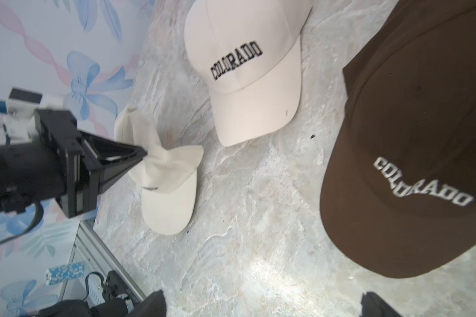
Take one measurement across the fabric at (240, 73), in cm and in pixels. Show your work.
Physical size: about 16.0 cm
Opposite edges: (198, 73), (301, 73)
Apparent size = 301 - 198 = 103 px
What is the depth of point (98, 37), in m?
0.50
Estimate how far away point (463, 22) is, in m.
0.11
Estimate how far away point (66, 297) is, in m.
0.61
